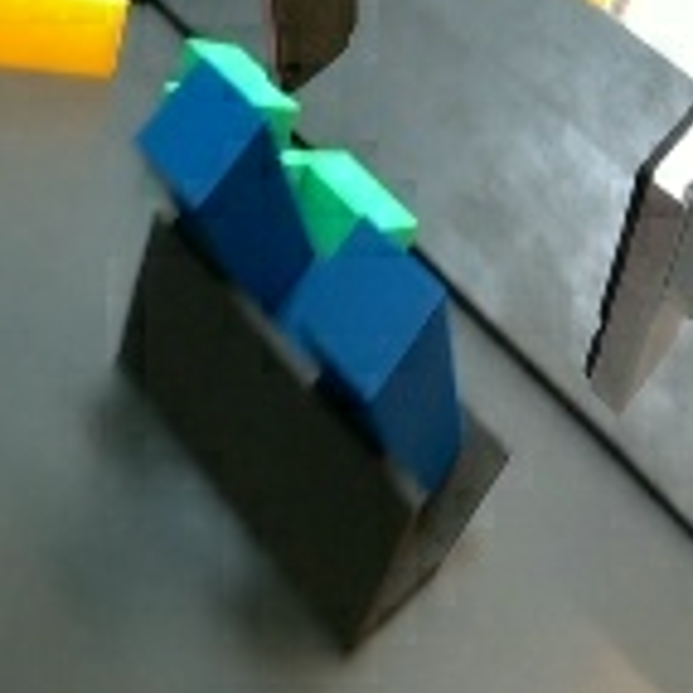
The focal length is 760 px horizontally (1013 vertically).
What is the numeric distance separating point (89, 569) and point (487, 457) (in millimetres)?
144

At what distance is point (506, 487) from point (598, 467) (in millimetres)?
84

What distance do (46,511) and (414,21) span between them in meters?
0.396

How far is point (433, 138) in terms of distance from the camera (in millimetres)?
499

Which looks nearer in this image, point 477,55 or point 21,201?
point 21,201

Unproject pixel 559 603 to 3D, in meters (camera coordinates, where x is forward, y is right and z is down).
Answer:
(0.306, 0.088, 0.079)

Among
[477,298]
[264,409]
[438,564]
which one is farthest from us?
[477,298]

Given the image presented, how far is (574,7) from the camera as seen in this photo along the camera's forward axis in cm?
52.2

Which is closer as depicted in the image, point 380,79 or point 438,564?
point 438,564

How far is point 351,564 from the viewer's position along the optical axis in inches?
9.12

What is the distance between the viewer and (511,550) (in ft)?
1.032

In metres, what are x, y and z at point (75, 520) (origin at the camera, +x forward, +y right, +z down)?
(0.228, -0.079, 0.038)

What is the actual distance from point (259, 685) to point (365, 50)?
39.0cm

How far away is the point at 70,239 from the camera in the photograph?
12.76 inches

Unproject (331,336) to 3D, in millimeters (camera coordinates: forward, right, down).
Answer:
(203, -4, -2)

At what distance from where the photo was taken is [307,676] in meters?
0.226

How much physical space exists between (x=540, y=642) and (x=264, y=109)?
27.8 cm

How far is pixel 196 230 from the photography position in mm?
243

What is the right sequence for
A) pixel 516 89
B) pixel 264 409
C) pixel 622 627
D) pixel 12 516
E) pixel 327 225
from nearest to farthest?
1. pixel 12 516
2. pixel 264 409
3. pixel 622 627
4. pixel 327 225
5. pixel 516 89

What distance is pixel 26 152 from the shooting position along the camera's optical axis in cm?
35.6

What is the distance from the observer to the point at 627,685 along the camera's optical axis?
288 mm

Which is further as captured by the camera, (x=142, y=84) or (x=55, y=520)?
(x=142, y=84)

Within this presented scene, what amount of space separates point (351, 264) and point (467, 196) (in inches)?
11.37
